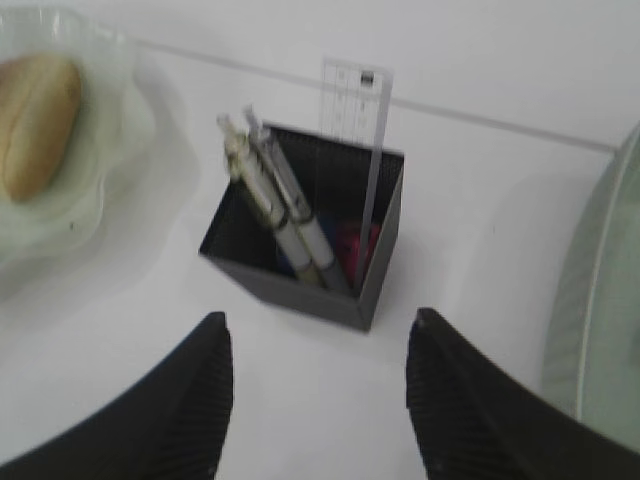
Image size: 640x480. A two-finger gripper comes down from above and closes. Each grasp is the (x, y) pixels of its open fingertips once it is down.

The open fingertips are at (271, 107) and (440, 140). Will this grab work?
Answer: Yes

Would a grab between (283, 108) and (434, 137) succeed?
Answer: Yes

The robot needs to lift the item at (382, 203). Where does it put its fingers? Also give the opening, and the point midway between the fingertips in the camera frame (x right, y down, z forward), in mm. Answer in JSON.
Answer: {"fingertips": [[268, 106], [430, 170]], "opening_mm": 84, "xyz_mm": [11, -38, 225]}

